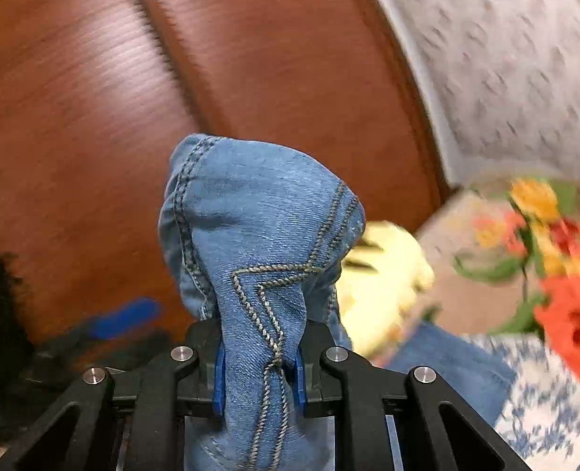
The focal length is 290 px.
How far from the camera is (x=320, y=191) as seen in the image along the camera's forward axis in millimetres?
100

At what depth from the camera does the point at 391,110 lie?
0.798 metres

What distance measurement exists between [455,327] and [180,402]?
62.6 cm

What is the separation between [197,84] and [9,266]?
0.570m

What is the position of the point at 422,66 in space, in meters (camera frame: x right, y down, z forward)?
(0.848, -1.024, 1.485)

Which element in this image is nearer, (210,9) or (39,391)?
(39,391)

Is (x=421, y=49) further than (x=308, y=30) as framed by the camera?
Yes

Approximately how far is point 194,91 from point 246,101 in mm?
113

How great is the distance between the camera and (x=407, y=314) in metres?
0.592

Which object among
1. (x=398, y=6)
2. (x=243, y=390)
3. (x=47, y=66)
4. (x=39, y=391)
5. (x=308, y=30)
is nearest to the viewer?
(x=243, y=390)

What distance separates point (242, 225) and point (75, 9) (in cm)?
73.9

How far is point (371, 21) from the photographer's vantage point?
28.31 inches

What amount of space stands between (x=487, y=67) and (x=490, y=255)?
1199 millimetres

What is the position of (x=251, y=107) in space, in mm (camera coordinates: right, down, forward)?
(-77, -273, 587)

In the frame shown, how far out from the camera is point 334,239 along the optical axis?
0.330 ft

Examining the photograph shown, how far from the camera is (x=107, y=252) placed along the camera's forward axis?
1.722ft

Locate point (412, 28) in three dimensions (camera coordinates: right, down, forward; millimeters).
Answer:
(779, -1231, 1351)

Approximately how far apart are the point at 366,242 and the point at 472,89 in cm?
138.2

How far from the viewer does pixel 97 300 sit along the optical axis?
523 millimetres

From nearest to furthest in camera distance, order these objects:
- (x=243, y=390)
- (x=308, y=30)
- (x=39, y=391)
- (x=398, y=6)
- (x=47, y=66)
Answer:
(x=243, y=390)
(x=39, y=391)
(x=47, y=66)
(x=308, y=30)
(x=398, y=6)

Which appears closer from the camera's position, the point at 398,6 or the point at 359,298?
the point at 359,298

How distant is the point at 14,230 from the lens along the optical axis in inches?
16.23

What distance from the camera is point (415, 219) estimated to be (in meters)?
0.912
